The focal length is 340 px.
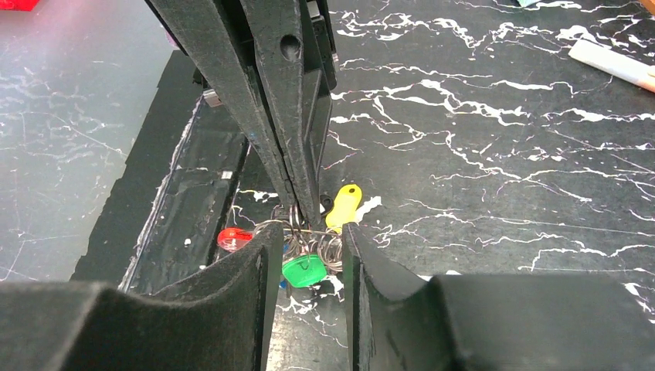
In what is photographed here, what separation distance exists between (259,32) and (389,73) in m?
0.283

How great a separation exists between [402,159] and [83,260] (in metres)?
0.312

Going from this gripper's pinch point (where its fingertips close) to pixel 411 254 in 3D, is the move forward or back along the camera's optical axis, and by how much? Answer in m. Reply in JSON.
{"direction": "forward", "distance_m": 0.137}

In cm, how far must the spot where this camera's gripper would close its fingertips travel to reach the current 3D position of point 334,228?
14.5

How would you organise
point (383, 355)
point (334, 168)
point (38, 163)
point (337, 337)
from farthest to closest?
1. point (38, 163)
2. point (334, 168)
3. point (337, 337)
4. point (383, 355)

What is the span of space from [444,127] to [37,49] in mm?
535

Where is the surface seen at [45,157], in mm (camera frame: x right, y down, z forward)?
(-307, -34, 360)

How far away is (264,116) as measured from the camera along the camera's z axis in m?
0.142

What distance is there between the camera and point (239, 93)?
0.449 feet

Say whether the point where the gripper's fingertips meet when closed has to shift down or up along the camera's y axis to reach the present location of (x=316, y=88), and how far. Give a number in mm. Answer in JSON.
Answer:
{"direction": "up", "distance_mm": 68}

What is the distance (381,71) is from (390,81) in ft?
0.062

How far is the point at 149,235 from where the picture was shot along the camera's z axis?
310 mm

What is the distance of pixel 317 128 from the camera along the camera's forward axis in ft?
0.599

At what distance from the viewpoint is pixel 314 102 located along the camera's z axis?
0.165 m

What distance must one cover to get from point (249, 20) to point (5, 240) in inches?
14.02

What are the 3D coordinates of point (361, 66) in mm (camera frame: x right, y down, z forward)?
(38, -142, 390)

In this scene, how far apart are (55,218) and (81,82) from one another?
0.612 ft

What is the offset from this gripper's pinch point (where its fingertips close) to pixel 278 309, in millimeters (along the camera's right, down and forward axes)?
(-33, 80, 123)

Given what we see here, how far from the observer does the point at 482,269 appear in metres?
0.277

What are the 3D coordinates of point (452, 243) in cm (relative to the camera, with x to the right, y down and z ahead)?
(10.7, 4.7, 28.9)

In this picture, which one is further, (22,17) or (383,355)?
(22,17)

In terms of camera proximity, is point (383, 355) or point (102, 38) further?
point (102, 38)

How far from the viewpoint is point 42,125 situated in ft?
1.252

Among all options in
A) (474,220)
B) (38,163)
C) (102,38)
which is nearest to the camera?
(474,220)

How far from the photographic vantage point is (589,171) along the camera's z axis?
312 mm

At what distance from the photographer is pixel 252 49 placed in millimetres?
146

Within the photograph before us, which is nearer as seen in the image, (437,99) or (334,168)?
(334,168)
